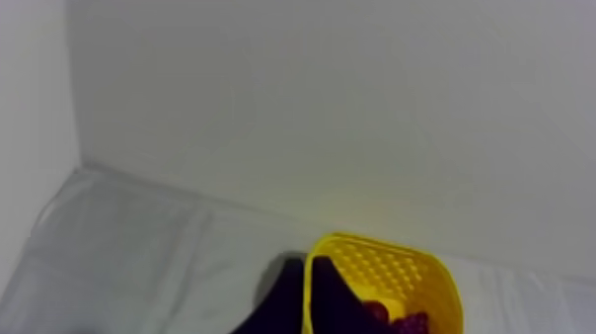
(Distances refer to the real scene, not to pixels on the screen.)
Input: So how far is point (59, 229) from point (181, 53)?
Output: Around 36.2 centimeters
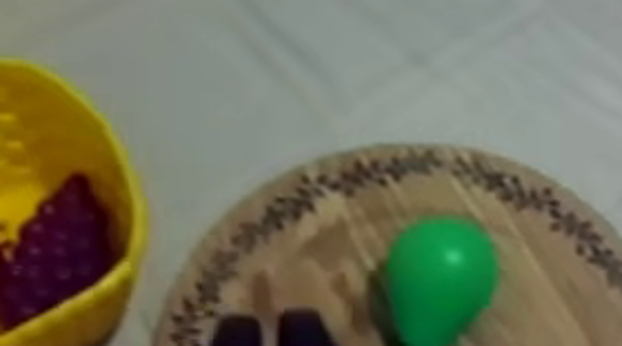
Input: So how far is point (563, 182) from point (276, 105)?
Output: Around 21.6 centimeters
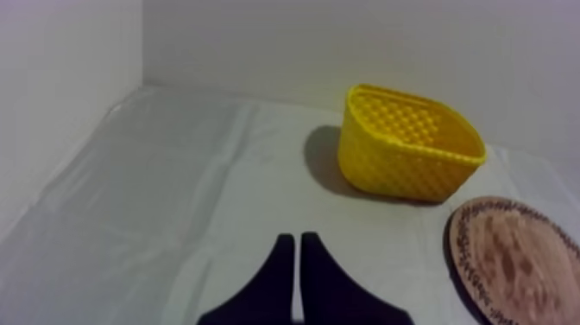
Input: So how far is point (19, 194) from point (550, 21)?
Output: Around 102.4 centimeters
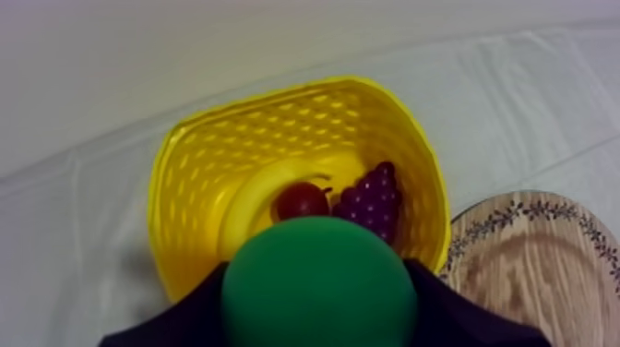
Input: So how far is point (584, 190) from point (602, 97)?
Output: Around 17.0 centimeters
